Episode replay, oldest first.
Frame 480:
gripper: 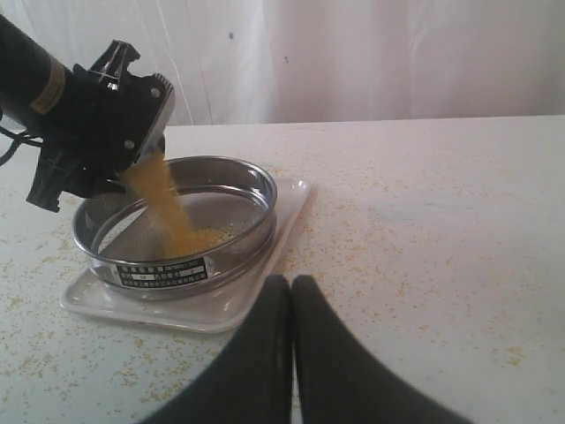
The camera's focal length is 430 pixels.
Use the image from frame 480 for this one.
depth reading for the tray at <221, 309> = 38 cm
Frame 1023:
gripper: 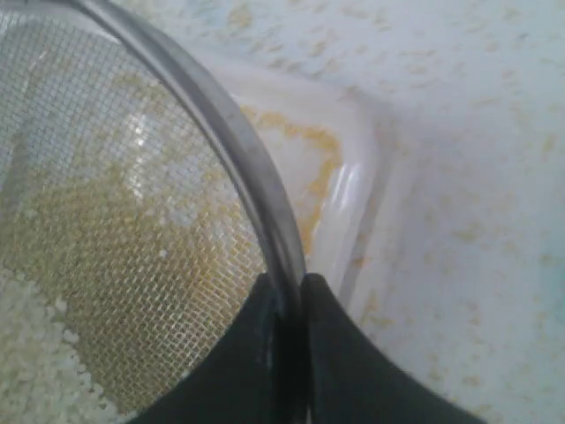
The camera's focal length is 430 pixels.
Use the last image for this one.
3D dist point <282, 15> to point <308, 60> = 2 cm
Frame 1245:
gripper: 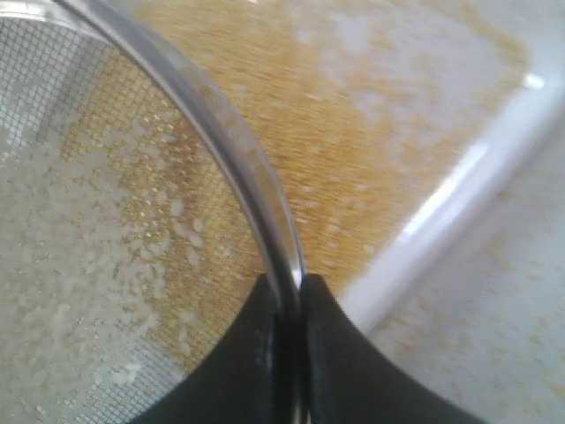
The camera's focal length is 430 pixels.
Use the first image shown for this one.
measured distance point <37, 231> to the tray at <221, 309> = 30 cm
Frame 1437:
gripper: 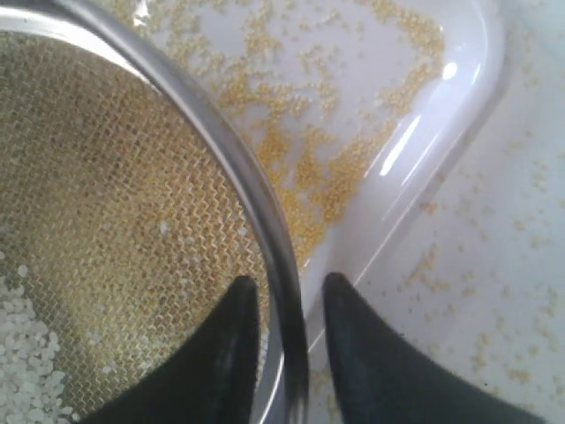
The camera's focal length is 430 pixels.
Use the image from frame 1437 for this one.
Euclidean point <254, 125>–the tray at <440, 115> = 6 cm
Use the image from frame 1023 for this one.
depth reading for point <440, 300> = 19 cm
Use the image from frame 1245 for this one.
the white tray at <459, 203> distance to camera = 18 cm
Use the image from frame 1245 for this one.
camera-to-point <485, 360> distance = 19 cm
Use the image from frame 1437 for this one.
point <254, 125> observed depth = 14 cm
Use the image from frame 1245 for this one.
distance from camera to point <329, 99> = 19 cm
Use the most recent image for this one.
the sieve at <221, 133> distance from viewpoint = 14 cm
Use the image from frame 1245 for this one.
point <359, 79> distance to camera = 19 cm
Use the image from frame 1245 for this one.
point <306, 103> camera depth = 19 cm
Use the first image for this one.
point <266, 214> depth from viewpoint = 42 cm
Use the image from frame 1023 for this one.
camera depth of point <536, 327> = 18 cm
